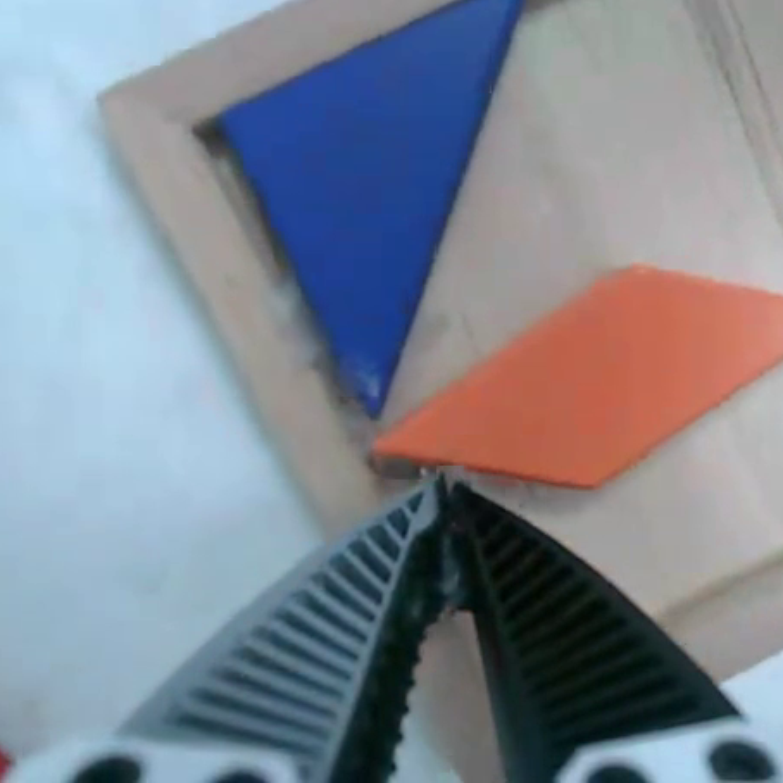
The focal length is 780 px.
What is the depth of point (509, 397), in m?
0.13
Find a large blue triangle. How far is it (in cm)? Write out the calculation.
Position in the image: (373, 164)
Opposite edges: (221, 119), (452, 200)
Size in the image = √((452 − 221)² + (200 − 119)²) = 245 px
Actual size ≈ 3.9 cm
Depth = focal length × actual size / size in the image = 780 × 3.9 / 245 = 12.4 cm
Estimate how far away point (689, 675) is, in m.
0.09
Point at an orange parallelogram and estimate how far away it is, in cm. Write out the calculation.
Position in the image: (606, 375)
Opposite edges: (557, 308), (655, 449)
Size in the image = √((655 − 557)² + (449 − 308)²) = 172 px
Actual size ≈ 3.0 cm
Depth = focal length × actual size / size in the image = 780 × 3.0 / 172 = 13.6 cm
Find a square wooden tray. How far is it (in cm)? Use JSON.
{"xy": [162, 175], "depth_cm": 12.7}
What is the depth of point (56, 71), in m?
0.13
